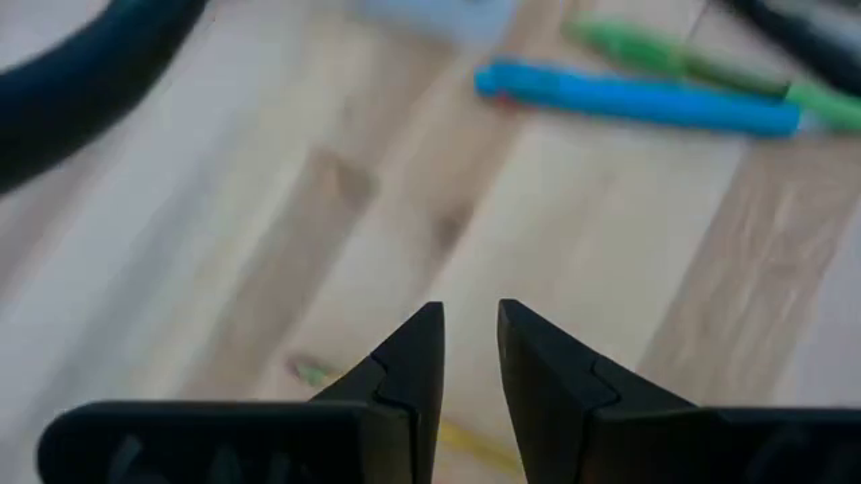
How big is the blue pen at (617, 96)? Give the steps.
Actual size ≈ 13.6 cm
Endpoints: (475, 75), (801, 123)
Apparent size = sqrt((801 - 475)^2 + (123 - 75)^2) = 330 px
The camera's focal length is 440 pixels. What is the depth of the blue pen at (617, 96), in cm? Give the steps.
Depth = focal length * actual size / apparent size = 440 * 13.6 / 330 = 18.1 cm
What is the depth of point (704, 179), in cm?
18.7
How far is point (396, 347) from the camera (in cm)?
7.8
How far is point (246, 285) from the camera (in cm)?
19.6
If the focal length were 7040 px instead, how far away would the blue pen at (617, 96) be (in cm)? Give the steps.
Depth = focal length * actual size / apparent size = 7040 * 13.6 / 330 = 290.1 cm
